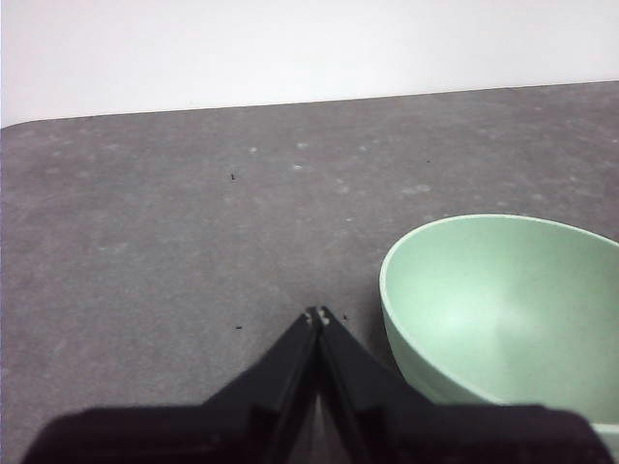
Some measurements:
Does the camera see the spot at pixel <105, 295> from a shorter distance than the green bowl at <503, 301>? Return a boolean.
False
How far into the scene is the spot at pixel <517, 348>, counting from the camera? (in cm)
27.7
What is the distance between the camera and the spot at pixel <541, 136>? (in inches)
23.7
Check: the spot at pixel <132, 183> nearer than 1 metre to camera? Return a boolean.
True
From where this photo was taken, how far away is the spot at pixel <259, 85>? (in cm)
73.1
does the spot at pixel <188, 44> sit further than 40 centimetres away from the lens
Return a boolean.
True
